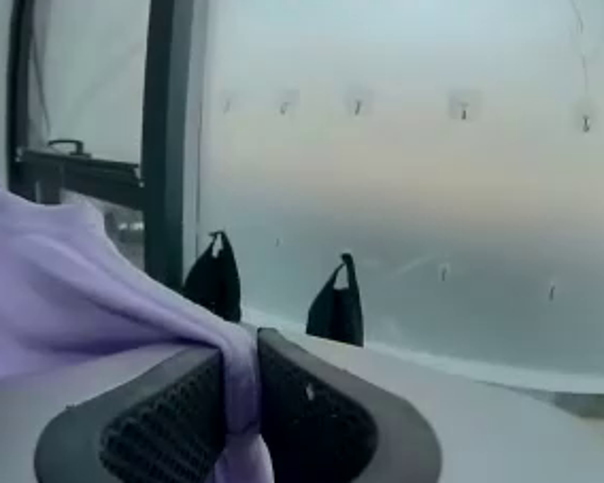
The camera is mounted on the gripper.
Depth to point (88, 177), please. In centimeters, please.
Close to 80.9 centimeters.
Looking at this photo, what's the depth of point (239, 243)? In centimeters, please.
Close to 75.9 centimeters.
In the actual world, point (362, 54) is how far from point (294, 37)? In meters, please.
Around 0.148 meters, point to point.
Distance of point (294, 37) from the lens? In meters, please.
Roughly 0.570 meters from the viewpoint.
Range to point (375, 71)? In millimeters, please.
543 millimeters or so.
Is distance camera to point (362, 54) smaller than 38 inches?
Yes.
